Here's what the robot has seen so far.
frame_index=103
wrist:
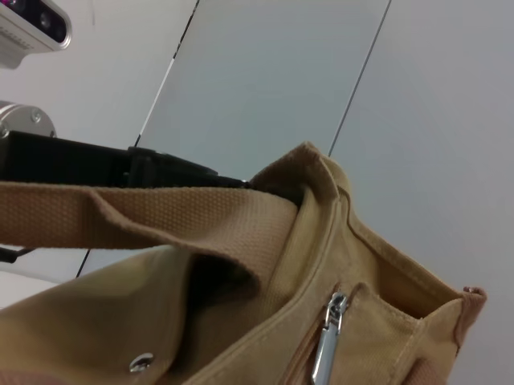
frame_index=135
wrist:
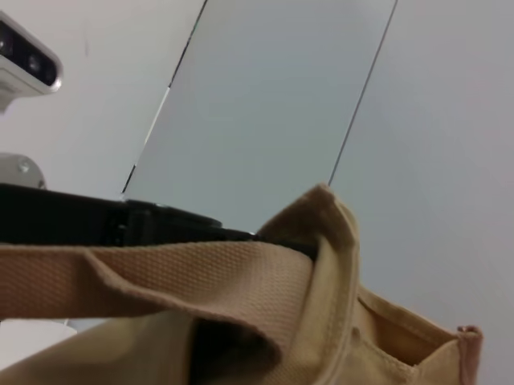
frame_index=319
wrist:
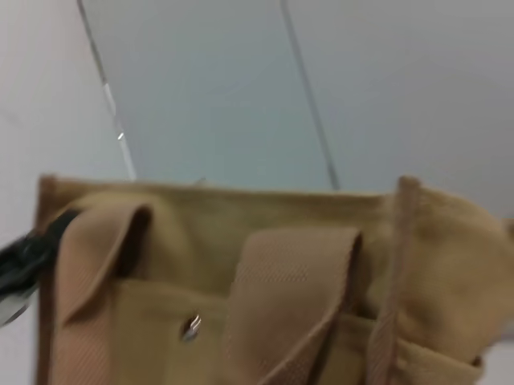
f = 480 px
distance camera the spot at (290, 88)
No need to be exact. roughly 61 cm
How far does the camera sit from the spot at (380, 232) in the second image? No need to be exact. roughly 58 cm
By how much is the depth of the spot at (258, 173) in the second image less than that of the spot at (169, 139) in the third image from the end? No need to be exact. 15 cm
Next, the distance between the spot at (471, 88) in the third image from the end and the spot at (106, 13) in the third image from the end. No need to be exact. roughly 58 cm
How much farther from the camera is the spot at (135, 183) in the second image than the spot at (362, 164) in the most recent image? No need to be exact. 32 cm
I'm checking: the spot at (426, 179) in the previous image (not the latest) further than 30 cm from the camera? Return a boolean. true
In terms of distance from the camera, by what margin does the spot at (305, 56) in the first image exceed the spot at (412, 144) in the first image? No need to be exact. roughly 14 cm
